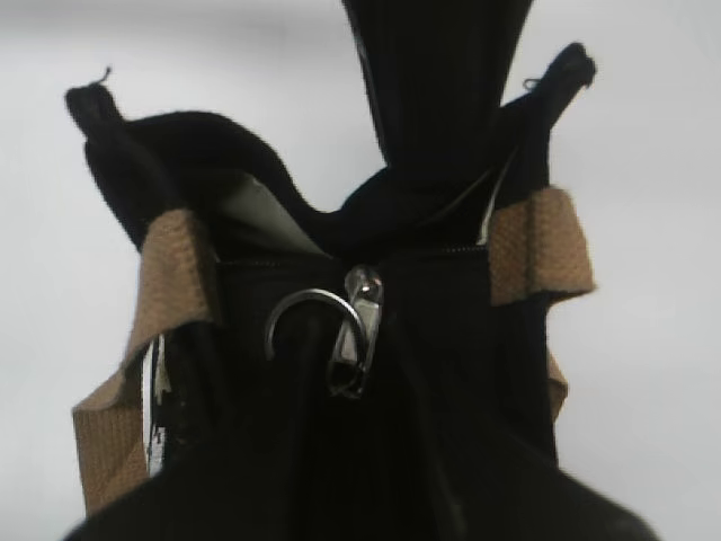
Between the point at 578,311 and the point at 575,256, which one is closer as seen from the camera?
the point at 575,256

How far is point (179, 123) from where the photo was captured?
136mm

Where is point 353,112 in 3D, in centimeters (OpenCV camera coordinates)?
(-0.6, -9.1, 36.6)

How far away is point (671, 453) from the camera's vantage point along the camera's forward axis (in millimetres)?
316

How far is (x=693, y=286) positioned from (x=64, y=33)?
43.1cm

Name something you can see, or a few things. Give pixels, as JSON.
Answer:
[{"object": "key ring", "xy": [310, 321]}]

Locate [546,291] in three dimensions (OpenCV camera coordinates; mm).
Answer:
(42, 9, 127)

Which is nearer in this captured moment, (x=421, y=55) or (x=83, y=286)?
(x=421, y=55)

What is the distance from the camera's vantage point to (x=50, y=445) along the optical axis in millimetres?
267

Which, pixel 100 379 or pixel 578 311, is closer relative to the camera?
pixel 100 379

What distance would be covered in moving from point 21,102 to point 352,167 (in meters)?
0.198

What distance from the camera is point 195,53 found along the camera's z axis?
0.361 meters

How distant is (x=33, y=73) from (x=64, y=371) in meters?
0.183

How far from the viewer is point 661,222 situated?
37.5cm

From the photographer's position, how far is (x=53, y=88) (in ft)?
1.096

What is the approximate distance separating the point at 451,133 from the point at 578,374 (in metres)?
0.250

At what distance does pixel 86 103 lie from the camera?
12.9cm

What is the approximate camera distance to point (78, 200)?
31.3cm
